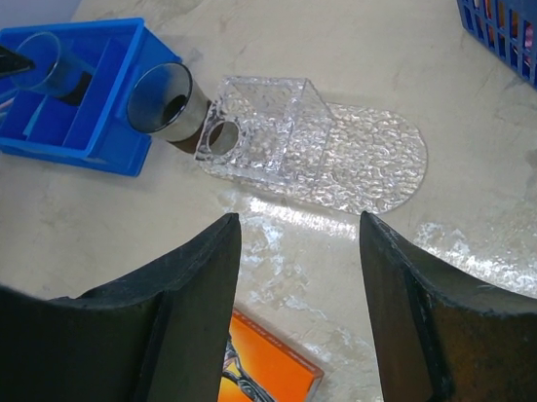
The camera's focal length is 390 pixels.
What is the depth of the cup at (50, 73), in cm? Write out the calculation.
Physical size ≈ 7.5 cm
Opposite edges: (45, 94), (60, 42)
Size in pixels = √((60 - 45)² + (94 - 42)²) = 54 px
Depth = focal length × physical size / size in pixels = 390 × 7.5 / 54 = 54.2 cm
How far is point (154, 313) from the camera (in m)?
0.064
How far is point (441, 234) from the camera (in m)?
0.349
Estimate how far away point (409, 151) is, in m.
0.385
